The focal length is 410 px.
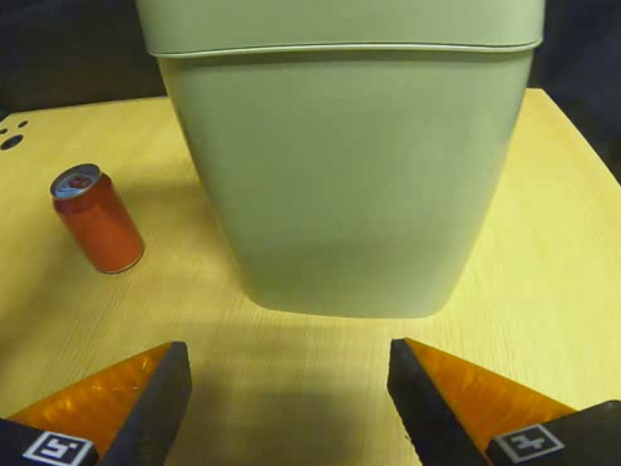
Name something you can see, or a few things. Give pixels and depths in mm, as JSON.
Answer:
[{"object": "pop can", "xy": [98, 219], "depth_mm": 325}, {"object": "table", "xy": [609, 268], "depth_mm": 305}]

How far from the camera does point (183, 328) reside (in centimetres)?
32.5

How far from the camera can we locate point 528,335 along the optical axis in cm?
27.9

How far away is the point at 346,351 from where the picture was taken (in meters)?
0.298

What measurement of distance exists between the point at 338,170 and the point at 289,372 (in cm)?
18.3

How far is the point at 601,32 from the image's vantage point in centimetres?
40.1

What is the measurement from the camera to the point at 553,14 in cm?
40.0

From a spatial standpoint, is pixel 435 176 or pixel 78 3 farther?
pixel 78 3

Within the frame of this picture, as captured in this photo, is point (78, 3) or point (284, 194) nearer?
point (284, 194)

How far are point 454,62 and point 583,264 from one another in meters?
0.287

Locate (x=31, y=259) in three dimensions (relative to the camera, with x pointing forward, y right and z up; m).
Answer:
(0.390, -0.322, -0.047)

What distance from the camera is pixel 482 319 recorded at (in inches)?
11.74

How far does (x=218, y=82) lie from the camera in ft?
0.542

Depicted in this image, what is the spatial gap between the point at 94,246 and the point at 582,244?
467mm

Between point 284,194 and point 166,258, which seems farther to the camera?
point 166,258

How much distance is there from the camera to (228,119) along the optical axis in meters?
0.183

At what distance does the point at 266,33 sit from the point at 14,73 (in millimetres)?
725

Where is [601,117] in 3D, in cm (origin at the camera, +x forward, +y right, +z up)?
(53.1, 50.5, 19.9)
